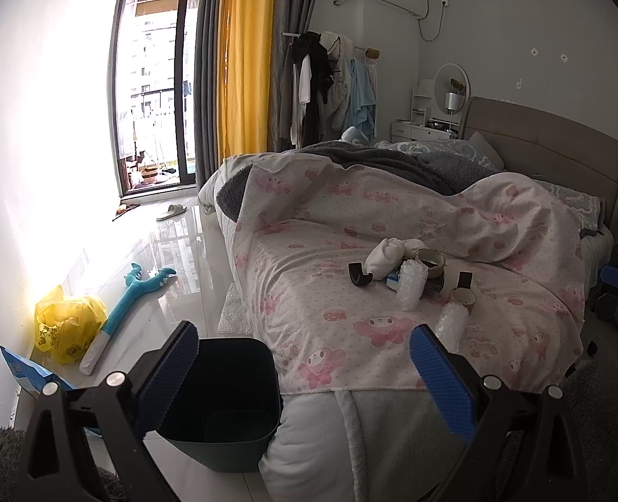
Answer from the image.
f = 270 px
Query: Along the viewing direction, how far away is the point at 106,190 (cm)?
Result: 158.4
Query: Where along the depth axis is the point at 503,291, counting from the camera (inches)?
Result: 14.8
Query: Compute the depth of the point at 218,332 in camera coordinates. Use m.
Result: 0.857
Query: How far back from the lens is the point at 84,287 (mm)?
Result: 968
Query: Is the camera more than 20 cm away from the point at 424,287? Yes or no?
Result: yes
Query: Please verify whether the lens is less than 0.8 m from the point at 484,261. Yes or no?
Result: yes
